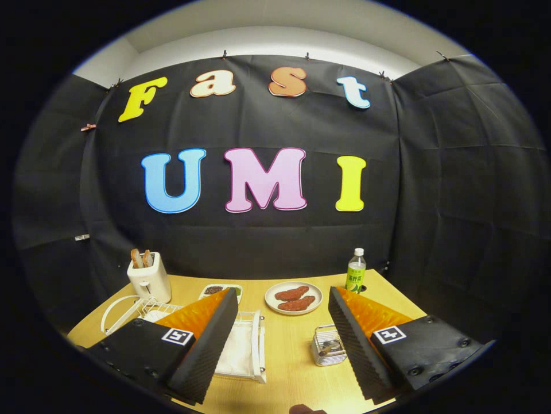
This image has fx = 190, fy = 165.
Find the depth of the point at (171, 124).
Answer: 66.6 centimetres
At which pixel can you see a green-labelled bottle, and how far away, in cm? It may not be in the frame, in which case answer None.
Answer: (356, 270), 52.6 centimetres
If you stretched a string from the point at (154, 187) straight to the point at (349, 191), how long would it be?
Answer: 87.5 centimetres
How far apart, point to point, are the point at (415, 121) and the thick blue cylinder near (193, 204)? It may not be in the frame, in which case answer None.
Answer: None
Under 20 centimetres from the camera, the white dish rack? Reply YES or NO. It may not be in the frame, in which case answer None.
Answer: NO
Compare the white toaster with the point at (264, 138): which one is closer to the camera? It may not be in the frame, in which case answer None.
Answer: the white toaster
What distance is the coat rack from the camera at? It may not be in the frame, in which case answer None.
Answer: None
